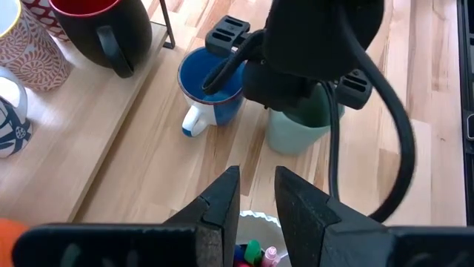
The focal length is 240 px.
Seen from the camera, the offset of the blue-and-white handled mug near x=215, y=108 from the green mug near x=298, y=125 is 3.8 inches to the left, 0.9 inches up and 0.8 inches forward.
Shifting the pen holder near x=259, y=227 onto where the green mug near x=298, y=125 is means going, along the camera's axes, 1.9 inches to the right, 3.8 inches up and 2.0 inches forward.
